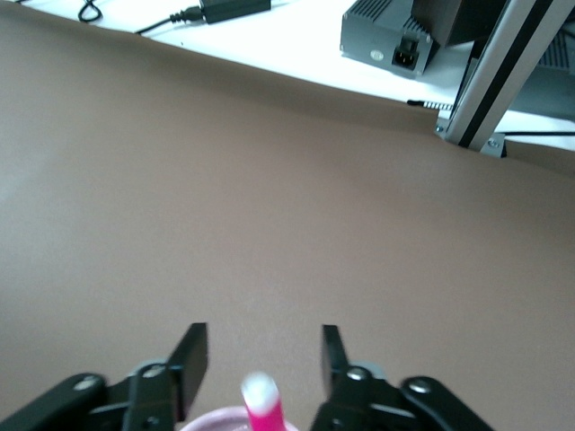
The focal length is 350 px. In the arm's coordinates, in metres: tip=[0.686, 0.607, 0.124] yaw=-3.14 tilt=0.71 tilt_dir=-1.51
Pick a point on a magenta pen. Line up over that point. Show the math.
Magenta pen: at (261, 403)
Going straight down, the gripper lands at: (283, 384)
Error right in the image ≈ -0.005 m
Error up in the image ≈ -0.022 m
Image right, in the arm's axes = (cos(yaw), sin(yaw)) = (cos(-3.14), sin(-3.14)) = (-1.000, -0.002)
Image up, in the arm's axes = (-sin(yaw), cos(yaw)) = (0.002, -1.000)
Move = error right × image right + error up × image up = -0.005 × (-1.000, -0.002) + (-0.022) × (0.002, -1.000) = (0.005, 0.022) m
Target = tip + move = (0.686, 0.607) + (0.005, 0.022) = (0.691, 0.629) m
Length of the move = √(0.005² + 0.022²) = 0.023 m
Lined up already (within 0.02 m)? 0.023 ≥ 0.02, so no
